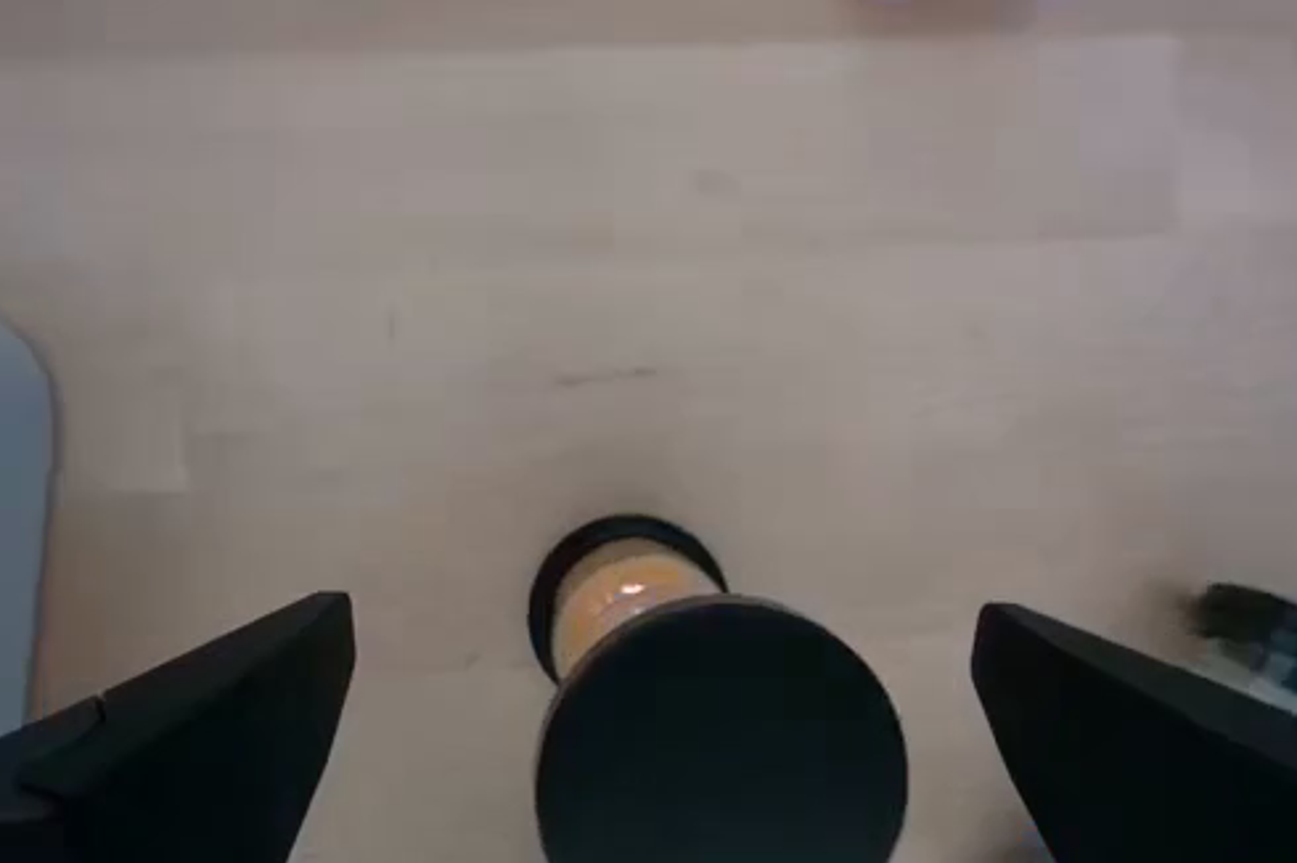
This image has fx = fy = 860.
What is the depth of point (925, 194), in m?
0.202
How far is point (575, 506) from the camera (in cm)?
20.2
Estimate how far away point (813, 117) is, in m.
0.198
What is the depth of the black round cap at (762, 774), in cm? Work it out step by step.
True size ≈ 4.7 cm
Opposite edges: (538, 774), (906, 774)
Apparent size = 906 − 538 = 368 px
Depth = focal length × true size / apparent size = 860 × 4.7 / 368 = 11.0 cm
